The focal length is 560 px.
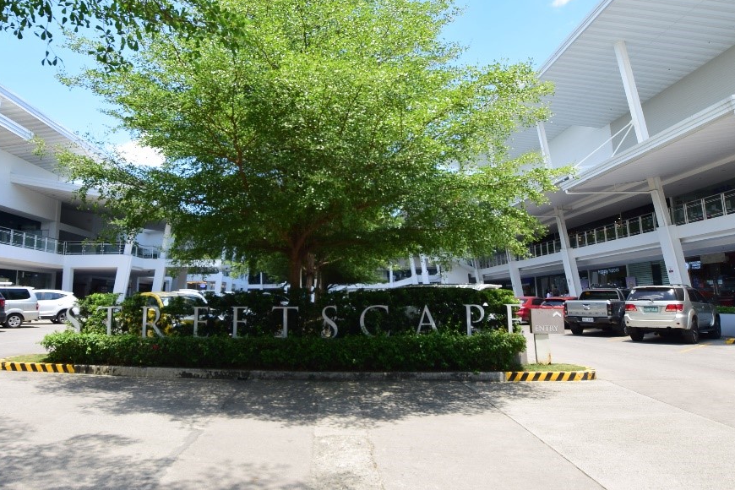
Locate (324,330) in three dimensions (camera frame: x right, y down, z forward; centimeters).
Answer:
(-85, 165, 1092)

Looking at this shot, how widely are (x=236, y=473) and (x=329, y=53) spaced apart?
6637mm

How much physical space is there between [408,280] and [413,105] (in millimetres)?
59310

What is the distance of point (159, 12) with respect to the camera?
5.84 meters

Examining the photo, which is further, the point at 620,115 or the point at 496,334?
the point at 620,115

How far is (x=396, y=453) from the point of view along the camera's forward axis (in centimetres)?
576

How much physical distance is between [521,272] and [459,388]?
3697 centimetres

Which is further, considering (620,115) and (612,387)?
(620,115)

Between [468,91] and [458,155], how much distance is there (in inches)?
43.2

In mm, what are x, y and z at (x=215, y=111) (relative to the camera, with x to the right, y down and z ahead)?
(-2326, -2036, 8317)

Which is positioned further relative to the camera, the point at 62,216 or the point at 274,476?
the point at 62,216

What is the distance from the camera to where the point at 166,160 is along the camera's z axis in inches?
385

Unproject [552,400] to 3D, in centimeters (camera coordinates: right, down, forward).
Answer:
(271, 229, 875)

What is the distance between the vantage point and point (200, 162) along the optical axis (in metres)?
9.35

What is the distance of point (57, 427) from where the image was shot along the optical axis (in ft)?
19.9

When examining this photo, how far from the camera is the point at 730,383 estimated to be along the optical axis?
10243mm

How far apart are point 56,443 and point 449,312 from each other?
7.64 meters

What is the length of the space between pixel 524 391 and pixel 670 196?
74.8 ft

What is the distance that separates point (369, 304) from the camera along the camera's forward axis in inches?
438

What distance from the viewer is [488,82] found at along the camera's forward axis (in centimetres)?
1011

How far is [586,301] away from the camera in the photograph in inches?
864

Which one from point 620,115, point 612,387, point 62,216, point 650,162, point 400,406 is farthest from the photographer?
point 62,216

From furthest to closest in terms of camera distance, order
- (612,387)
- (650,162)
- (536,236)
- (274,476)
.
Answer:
(650,162) > (536,236) > (612,387) > (274,476)
